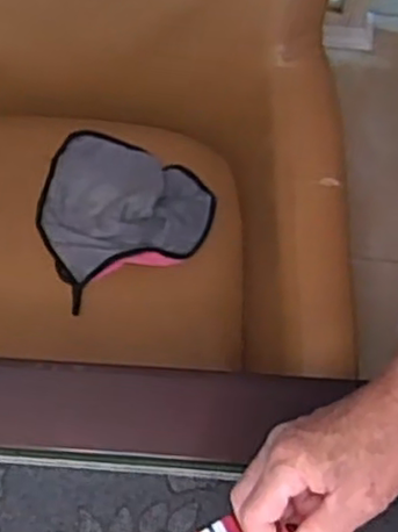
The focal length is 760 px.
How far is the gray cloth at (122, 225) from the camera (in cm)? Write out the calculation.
Opposite edges: (54, 267), (211, 190)
Physical span ≈ 23.3 cm
Span in the image = sqrt((211 - 54)^2 + (267 - 190)^2) = 175 px
Distance from the camera = focal length * physical span / span in the image = 760 * 23.3 / 175 = 101.2 cm
